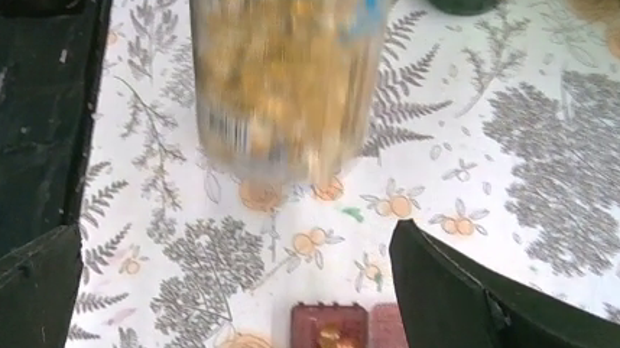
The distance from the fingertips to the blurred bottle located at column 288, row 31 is 2.2 in.
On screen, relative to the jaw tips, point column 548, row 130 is higher.
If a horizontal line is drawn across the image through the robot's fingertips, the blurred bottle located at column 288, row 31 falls above it.
